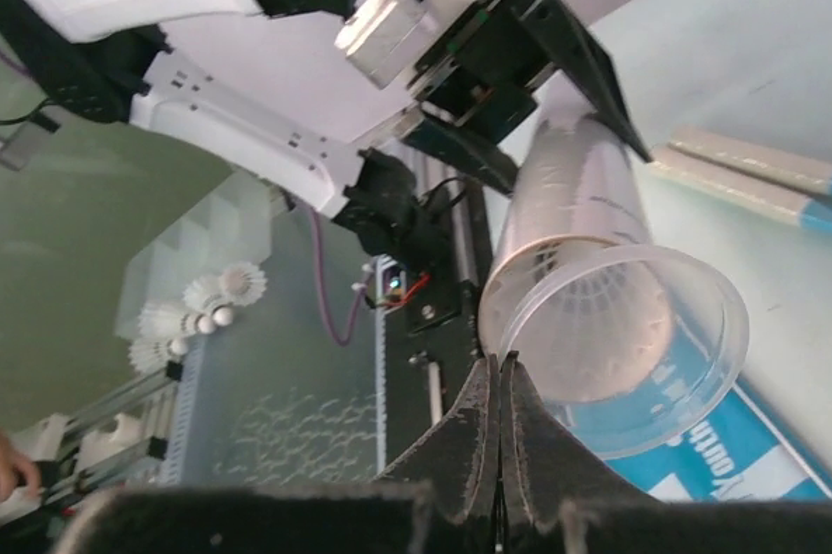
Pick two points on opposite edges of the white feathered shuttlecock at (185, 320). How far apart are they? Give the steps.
Actual size ≈ 11.1 cm
Endpoints: (139, 320), (212, 320)
Size in the image = 212 − 139 = 73 px
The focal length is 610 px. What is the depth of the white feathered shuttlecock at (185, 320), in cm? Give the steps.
Depth = focal length × actual size / size in the image = 610 × 11.1 / 73 = 92.8 cm
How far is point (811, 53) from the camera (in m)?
0.57
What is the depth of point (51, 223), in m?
1.78
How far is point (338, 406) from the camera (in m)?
0.68
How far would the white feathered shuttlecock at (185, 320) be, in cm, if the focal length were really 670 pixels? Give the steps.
Depth = focal length × actual size / size in the image = 670 × 11.1 / 73 = 101.9 cm
